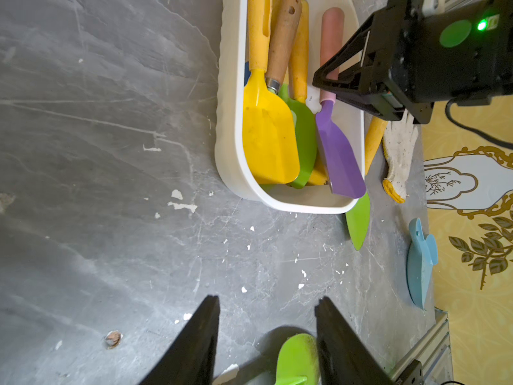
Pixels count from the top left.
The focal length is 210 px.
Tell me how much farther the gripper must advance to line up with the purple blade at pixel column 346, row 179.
13.8 cm
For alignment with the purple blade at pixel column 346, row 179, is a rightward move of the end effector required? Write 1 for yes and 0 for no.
1
